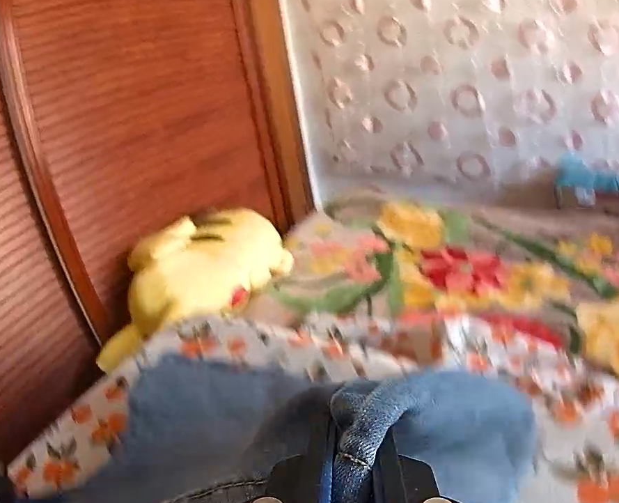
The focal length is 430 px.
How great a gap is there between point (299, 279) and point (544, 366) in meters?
0.572

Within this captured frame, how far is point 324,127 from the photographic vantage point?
7.426ft

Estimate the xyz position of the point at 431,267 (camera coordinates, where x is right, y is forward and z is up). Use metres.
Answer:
(0.299, 1.049, -0.035)

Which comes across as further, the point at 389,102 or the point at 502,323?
the point at 389,102

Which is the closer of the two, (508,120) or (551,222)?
(551,222)

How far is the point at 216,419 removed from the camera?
0.315 metres

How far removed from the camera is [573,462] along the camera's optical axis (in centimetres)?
26.0

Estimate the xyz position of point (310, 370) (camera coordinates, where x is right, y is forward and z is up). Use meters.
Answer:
(0.001, 0.435, -0.121)

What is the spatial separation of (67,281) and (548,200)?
1845 millimetres

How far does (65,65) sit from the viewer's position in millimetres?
749

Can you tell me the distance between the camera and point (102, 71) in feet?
2.719

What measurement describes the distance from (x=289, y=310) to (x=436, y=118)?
4.552 feet

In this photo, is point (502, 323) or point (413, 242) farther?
point (413, 242)

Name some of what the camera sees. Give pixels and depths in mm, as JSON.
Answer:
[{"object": "wooden wardrobe", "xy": [5, 120], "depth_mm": 683}]

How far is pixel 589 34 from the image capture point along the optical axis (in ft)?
4.379

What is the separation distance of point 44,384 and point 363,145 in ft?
5.978

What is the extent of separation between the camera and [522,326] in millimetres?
795

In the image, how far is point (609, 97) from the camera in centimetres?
140.2
